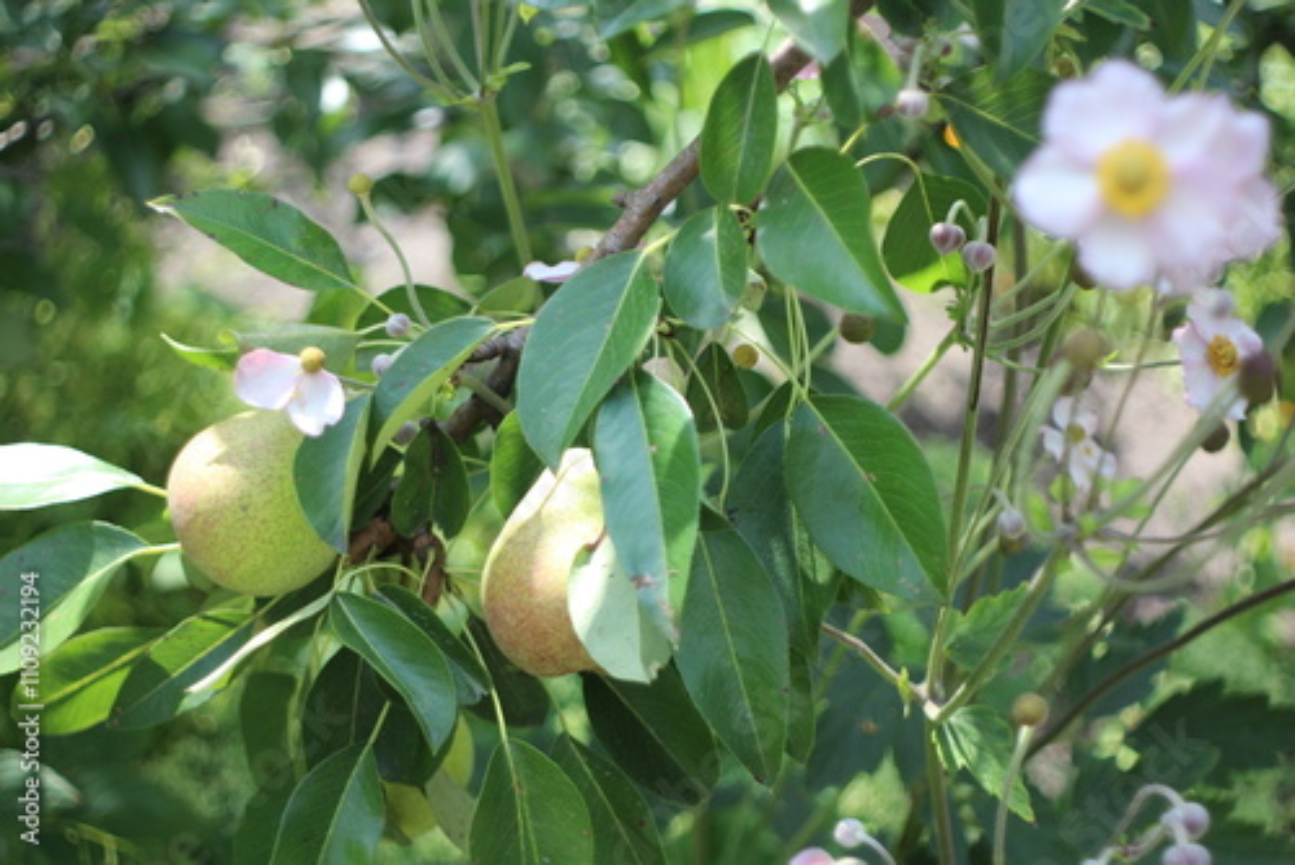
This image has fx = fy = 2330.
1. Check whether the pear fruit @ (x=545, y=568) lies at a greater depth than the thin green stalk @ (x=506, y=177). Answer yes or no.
no
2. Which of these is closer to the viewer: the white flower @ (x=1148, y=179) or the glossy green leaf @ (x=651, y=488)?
the white flower
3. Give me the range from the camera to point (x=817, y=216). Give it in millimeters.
706 millimeters
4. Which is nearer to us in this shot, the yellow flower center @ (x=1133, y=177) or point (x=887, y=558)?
the yellow flower center @ (x=1133, y=177)
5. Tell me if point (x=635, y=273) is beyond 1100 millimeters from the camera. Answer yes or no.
no
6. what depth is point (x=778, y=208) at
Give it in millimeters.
723 millimeters
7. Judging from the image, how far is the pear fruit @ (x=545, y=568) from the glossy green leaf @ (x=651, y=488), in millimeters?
92 millimeters
